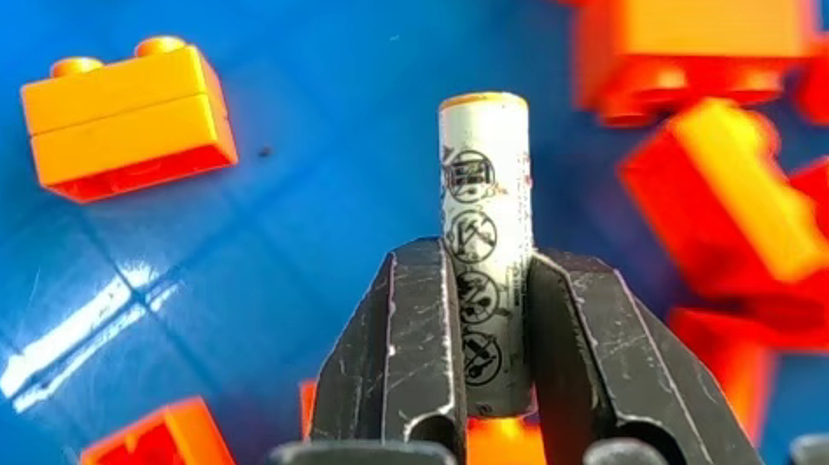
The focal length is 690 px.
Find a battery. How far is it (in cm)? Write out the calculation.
Location: (483, 128)
Endpoints: (482, 93), (493, 416)
Apparent span = sqrt((493 - 482)^2 + (416 - 93)^2) = 323 px
True span: about 4.8 cm
Distance = focal length * true span / apparent span = 690 * 4.8 / 323 = 10.3 cm
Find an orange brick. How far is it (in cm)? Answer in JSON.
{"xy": [688, 23], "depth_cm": 11.9}
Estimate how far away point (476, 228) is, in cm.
10.5
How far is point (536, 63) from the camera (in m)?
0.150
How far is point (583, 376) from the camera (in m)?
0.073
